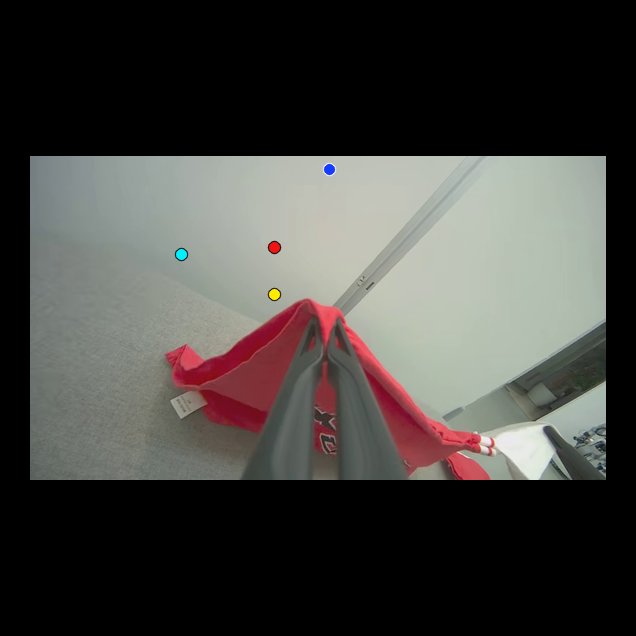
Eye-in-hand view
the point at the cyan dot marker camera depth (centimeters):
55.3
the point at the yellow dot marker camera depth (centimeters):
63.7
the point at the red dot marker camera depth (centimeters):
56.1
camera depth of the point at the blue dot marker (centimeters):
47.0
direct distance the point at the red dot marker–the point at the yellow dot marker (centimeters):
13.7
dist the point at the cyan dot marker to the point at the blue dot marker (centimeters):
41.5
